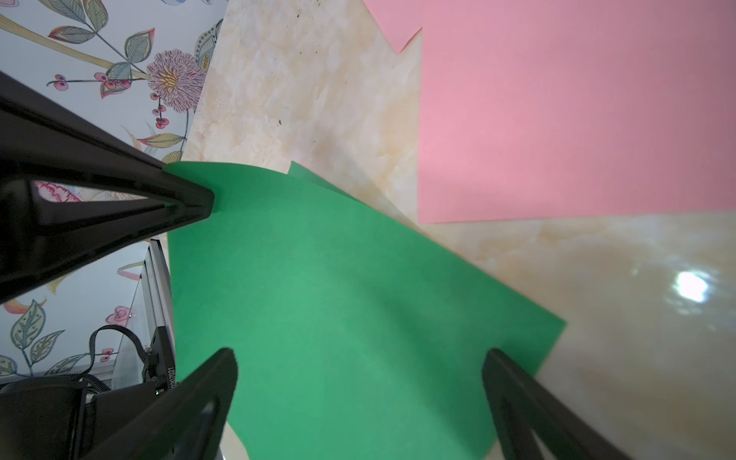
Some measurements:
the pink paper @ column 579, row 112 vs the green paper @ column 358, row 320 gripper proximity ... green paper
